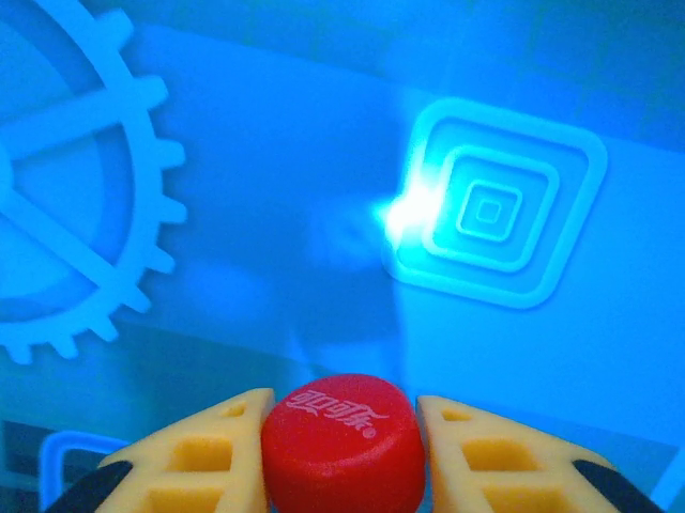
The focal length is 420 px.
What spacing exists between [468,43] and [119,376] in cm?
32.1

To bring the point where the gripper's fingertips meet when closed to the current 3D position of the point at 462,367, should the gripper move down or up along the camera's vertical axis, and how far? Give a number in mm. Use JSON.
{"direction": "down", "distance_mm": 39}

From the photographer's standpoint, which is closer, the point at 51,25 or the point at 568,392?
the point at 51,25

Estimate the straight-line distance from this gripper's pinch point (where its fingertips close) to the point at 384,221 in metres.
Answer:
0.178

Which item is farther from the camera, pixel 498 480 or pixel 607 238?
pixel 607 238

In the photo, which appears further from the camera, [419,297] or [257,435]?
[419,297]

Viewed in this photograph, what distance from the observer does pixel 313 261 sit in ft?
0.888

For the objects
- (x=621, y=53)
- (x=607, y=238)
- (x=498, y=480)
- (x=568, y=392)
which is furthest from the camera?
(x=568, y=392)

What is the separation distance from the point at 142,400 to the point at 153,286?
0.096m

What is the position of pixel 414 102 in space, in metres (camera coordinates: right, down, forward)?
(0.040, -0.089, 0.235)

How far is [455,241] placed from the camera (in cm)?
26.1

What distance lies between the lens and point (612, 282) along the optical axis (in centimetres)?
26.3

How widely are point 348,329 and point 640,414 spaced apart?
0.216m

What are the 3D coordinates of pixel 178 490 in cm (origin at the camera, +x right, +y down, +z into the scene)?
(-2.3, 3.2, 5.7)

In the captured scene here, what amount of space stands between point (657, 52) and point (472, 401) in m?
0.237

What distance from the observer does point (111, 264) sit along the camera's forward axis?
279 millimetres

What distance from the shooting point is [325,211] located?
0.850 ft

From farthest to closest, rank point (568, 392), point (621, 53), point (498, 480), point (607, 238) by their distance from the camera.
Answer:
point (568, 392)
point (607, 238)
point (621, 53)
point (498, 480)

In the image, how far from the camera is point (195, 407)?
1.031 ft

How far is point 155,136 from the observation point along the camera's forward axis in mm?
249

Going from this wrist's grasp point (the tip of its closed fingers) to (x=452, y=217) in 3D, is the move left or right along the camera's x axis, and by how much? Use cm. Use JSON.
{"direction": "right", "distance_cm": 6.5}

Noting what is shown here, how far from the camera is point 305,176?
0.253 meters

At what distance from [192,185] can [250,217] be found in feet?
0.134

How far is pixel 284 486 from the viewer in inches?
2.84

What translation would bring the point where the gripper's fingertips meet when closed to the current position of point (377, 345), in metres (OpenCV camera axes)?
(0.021, 0.024, 0.196)

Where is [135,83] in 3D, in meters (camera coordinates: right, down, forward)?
(-0.121, -0.102, 0.240)

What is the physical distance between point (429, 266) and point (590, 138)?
11.7 cm
